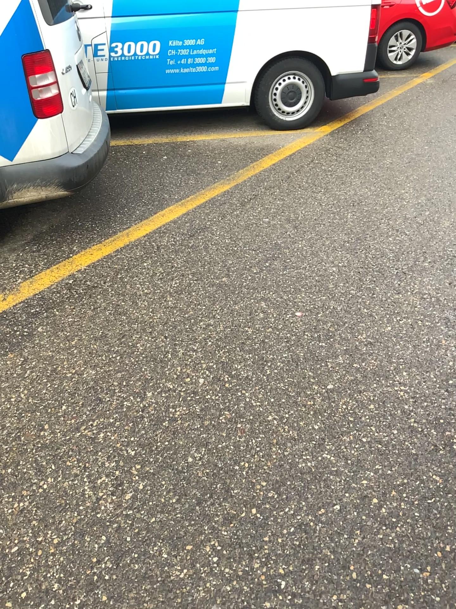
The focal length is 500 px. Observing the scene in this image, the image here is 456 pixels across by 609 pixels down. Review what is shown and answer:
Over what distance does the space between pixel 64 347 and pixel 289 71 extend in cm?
365

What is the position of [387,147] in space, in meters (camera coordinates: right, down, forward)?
(1.44, -1.35, 4.54)

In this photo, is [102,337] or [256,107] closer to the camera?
[102,337]

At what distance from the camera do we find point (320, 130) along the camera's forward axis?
4.96 meters

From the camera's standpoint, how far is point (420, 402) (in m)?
1.95

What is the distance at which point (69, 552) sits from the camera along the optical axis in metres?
1.50

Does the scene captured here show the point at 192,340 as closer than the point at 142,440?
No

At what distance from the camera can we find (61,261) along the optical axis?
2.94 meters

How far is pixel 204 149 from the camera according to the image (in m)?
4.56

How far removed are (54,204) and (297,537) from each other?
288cm

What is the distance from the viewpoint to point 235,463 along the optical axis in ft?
5.71

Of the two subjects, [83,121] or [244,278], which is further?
[83,121]

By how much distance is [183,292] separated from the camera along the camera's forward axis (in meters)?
2.65

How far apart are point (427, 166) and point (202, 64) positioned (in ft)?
7.07

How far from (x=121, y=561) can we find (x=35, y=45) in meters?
2.29

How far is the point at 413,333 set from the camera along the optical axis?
7.58 feet

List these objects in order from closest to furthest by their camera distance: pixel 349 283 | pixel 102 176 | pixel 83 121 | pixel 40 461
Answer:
pixel 40 461
pixel 349 283
pixel 83 121
pixel 102 176

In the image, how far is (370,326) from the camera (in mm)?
2375

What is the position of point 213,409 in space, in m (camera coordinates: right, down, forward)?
(-0.05, 0.43, 1.96)

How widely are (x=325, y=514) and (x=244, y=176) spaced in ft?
9.68

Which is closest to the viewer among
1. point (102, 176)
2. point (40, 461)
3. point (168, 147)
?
point (40, 461)

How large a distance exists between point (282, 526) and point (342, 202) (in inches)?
100

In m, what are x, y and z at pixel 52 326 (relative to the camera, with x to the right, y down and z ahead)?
(-0.84, 0.13, 2.42)
